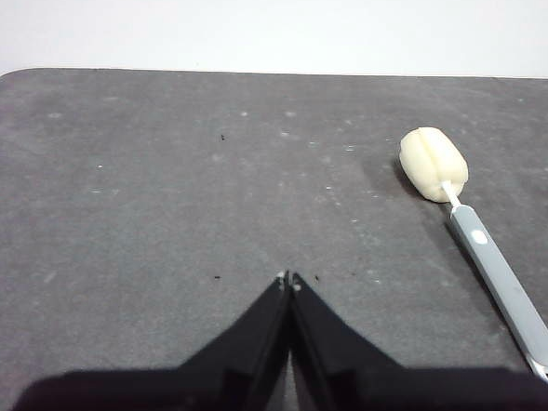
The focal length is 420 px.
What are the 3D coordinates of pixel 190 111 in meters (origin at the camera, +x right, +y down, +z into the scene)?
(-0.112, -0.127, 0.572)

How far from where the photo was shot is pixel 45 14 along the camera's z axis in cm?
65.5

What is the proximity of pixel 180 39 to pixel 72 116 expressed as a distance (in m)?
0.240

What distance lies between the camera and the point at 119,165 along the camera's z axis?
1.427 feet

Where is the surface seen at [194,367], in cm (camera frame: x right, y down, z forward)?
(-1.4, 2.9, 7.7)

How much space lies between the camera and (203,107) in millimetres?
584

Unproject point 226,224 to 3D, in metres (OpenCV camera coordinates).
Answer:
(-0.039, 0.016, 0.353)

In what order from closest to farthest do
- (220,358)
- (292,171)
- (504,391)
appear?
1. (504,391)
2. (220,358)
3. (292,171)

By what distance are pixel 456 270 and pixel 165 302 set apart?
21.0cm

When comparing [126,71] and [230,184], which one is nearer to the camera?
[230,184]

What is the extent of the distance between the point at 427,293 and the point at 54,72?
26.11 inches

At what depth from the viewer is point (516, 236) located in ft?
1.146

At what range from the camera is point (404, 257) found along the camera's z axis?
32.3 centimetres

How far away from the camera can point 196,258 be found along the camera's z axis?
1.032ft

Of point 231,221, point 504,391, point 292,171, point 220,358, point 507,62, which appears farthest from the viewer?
point 507,62

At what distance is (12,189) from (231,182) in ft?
0.636

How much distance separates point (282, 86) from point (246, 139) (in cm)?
21.4

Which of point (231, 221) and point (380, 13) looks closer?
point (231, 221)

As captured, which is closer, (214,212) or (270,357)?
(270,357)

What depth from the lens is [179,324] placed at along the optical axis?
260 mm

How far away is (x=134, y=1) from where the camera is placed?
653 mm

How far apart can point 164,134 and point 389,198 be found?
27.3cm

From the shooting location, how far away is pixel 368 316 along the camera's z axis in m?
0.271
